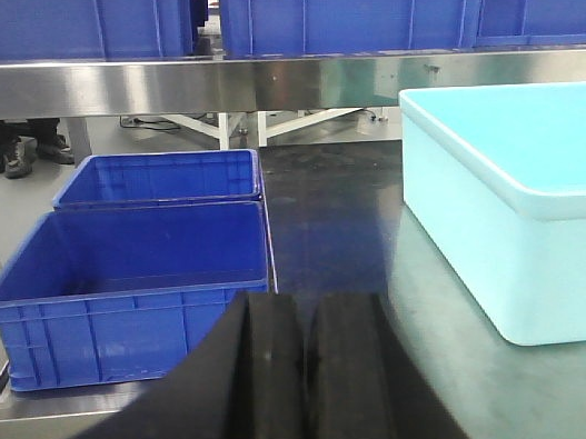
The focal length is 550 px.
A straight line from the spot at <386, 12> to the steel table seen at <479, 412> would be 21 inches long.
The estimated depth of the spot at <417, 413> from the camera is 3 inches.
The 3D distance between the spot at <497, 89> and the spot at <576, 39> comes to 17 inches.
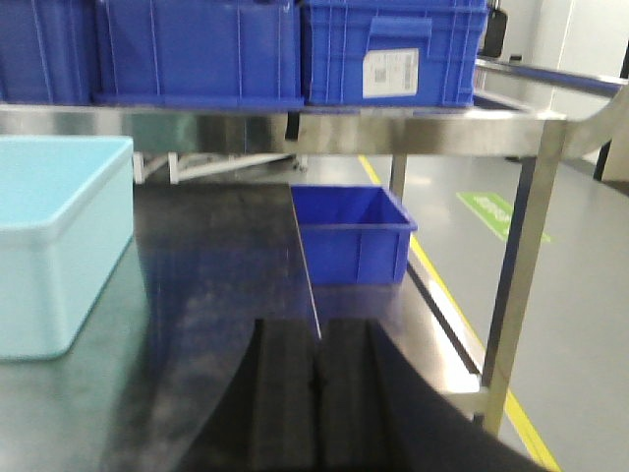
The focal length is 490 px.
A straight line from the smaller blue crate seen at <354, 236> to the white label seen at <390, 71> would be 18 inches long.
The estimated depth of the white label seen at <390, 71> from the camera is 33 inches.
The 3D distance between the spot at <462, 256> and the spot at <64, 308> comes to 73 inches.
